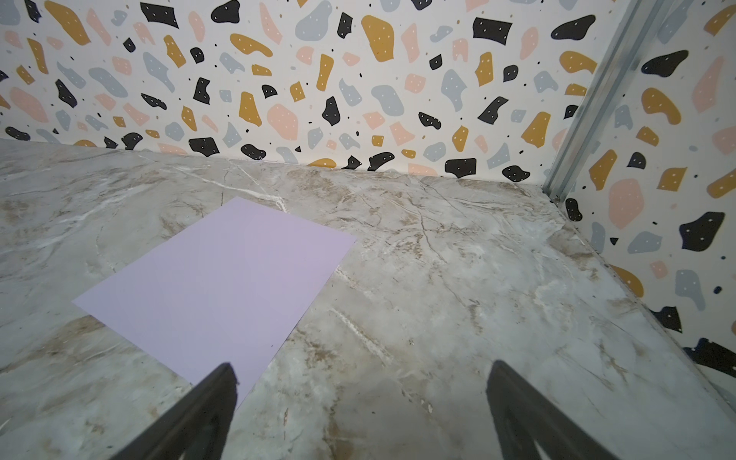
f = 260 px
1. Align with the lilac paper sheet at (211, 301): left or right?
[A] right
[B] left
B
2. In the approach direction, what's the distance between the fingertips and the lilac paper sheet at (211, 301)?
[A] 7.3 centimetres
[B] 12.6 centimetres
B
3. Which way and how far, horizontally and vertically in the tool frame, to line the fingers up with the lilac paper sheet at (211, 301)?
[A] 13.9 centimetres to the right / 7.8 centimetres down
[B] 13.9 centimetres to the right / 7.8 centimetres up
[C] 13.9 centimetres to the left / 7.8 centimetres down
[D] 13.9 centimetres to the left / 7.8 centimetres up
C
